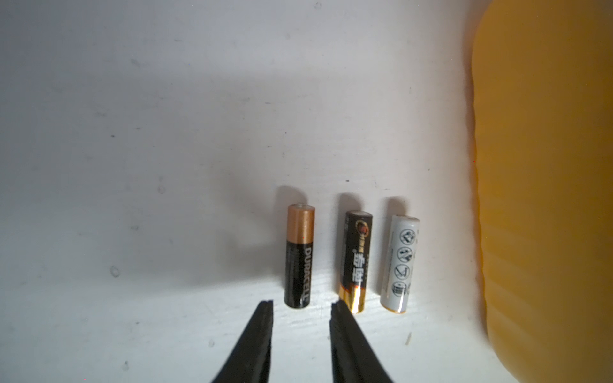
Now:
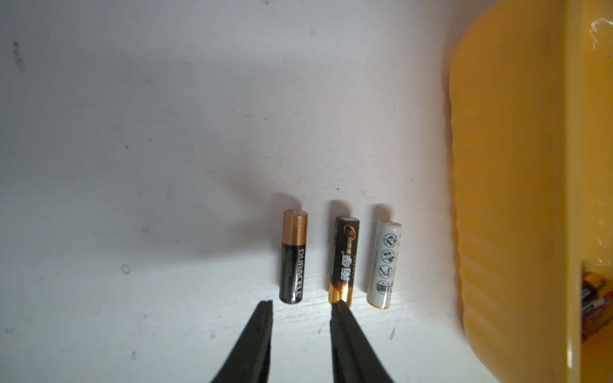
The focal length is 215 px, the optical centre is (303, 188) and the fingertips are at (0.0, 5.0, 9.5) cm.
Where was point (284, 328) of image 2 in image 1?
[290, 335]
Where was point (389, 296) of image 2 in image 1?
[406, 299]
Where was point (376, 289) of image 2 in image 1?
[392, 291]
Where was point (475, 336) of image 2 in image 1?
[499, 339]
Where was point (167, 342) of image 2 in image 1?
[162, 351]
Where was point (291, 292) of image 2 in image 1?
[298, 296]
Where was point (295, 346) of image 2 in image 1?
[302, 353]
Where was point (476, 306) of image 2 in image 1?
[500, 307]
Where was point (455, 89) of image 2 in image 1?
[479, 66]
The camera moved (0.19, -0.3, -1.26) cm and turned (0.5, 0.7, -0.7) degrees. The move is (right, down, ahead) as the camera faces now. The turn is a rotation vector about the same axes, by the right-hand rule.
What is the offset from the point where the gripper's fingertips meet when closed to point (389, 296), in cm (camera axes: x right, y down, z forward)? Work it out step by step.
Same point in image 1: (406, 299)
Lens distortion: small
Without the rotation = (406, 299) rotated by (-0.5, -0.7, 0.7) degrees = (402, 302)
Shift in x = 402 - 389 = 13 px
Pixels from centre = 402 - 303 = 99 px
Depth = (focal length × move right - pixels from centre × move ahead) / shift = (215 × 0.19 - 99 × (-1.26)) / 13 = (40.85 - (-124.74)) / 13 = 165.59 / 13 = 12.7 cm
Right of the camera ≈ 5.1 cm
Down from the camera ≈ 6.1 cm
Offset = (right, down, depth) - fingertips = (5.1, 6.1, 12.7) - (0.0, 5.0, 9.5) = (5.1, 1.1, 3.2) cm
Between the fingers? no
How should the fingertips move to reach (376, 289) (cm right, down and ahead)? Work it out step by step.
Same point in image 1: (392, 291)
Lens distortion: small
Without the rotation = (392, 291) rotated by (-0.5, -0.7, 0.7) degrees = (388, 294)
Shift in x = 388 - 376 = 12 px
Pixels from centre = 388 - 303 = 85 px
Depth = (focal length × move right - pixels from centre × move ahead) / shift = (215 × 0.19 - 85 × (-1.26)) / 12 = (40.85 - (-107.1)) / 12 = 147.95 / 12 = 12.3 cm
Right of the camera ≈ 4.2 cm
Down from the camera ≈ 5.4 cm
Offset = (right, down, depth) - fingertips = (4.2, 5.4, 12.3) - (0.0, 5.0, 9.5) = (4.2, 0.4, 2.8) cm
Between the fingers? no
